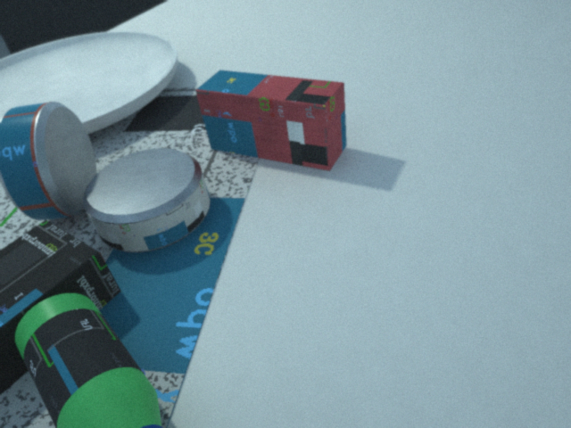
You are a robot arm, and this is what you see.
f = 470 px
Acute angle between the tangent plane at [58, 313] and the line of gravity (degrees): 78
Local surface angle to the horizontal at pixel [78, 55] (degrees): 26
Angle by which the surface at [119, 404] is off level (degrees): 28
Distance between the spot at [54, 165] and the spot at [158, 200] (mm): 78
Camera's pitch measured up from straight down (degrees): 49
